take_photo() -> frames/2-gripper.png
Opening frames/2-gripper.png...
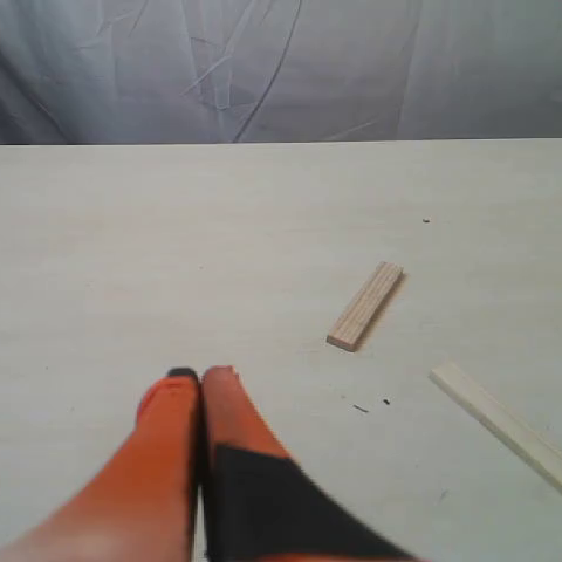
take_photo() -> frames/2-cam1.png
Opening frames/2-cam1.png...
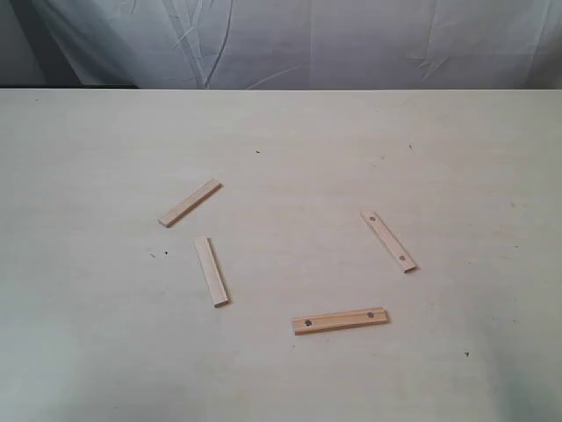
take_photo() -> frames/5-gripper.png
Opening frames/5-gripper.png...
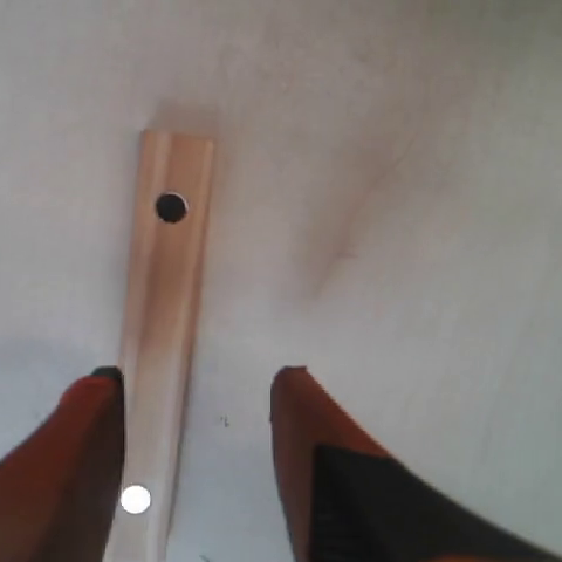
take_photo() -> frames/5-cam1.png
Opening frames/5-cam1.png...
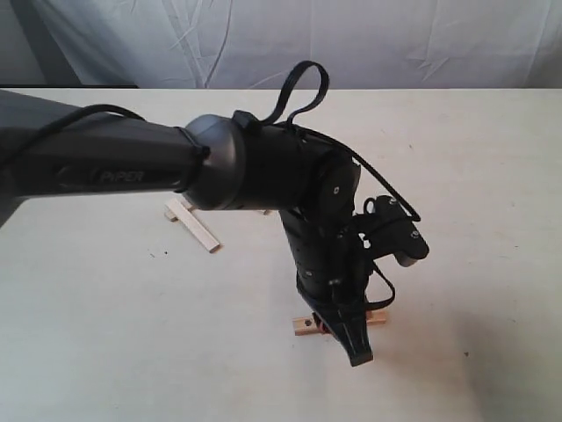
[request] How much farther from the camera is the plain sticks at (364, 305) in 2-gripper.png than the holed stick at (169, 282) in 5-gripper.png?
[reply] 10.8 in
